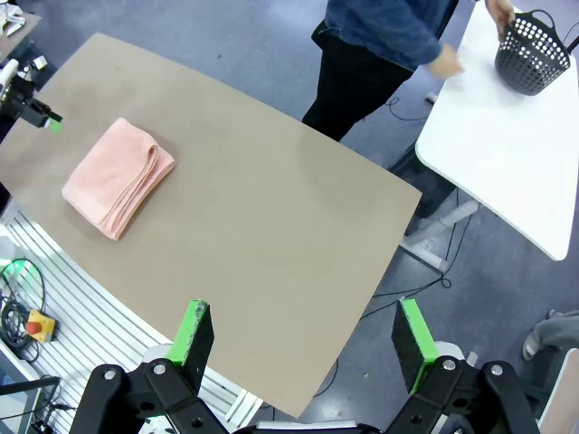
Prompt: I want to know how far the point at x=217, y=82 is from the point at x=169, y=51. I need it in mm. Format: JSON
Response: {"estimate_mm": 1501}

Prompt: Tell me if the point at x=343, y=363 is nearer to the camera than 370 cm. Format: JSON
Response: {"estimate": true}

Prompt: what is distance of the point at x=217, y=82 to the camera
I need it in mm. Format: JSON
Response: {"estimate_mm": 826}

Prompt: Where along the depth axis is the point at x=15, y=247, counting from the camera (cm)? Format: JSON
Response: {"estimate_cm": 80.5}

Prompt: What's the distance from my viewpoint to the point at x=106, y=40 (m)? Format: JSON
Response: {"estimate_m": 0.871}

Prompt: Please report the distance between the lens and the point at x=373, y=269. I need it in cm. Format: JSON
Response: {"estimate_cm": 71.1}

